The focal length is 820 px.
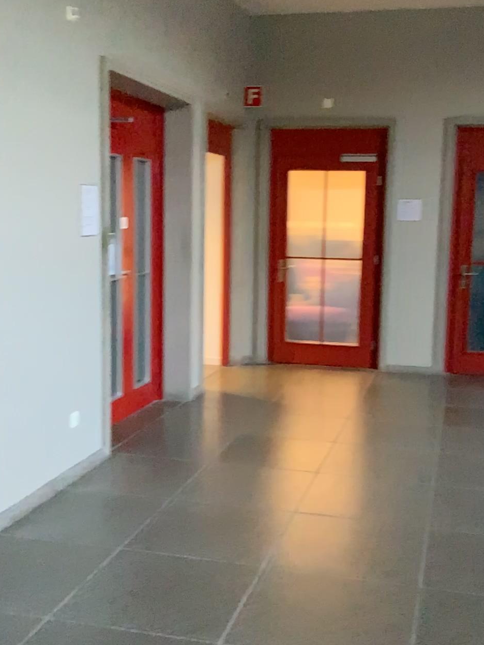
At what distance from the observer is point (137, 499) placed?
4.50 m

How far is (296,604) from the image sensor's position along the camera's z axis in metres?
3.34

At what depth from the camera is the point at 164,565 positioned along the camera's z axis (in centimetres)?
368

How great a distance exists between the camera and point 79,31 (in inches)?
185

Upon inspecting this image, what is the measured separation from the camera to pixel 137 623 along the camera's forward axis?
317 cm

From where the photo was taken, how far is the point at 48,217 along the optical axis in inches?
179

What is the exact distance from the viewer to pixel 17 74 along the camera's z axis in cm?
410

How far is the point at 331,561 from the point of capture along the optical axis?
12.2ft

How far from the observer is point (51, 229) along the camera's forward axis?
4.60 meters
